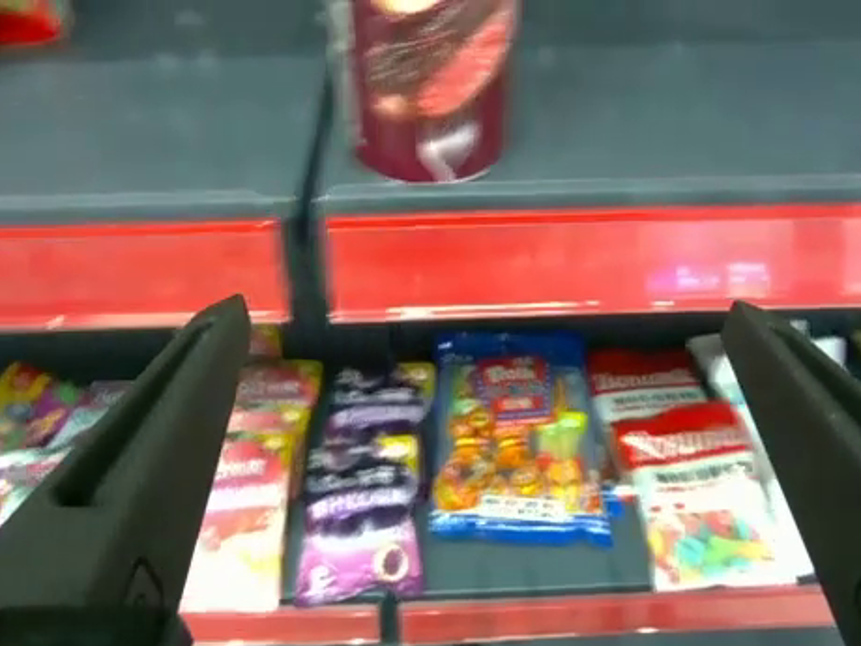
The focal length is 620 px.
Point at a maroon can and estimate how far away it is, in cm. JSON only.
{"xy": [422, 47], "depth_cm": 19.5}
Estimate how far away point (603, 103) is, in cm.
26.6
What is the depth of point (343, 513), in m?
0.553
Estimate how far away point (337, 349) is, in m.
0.684
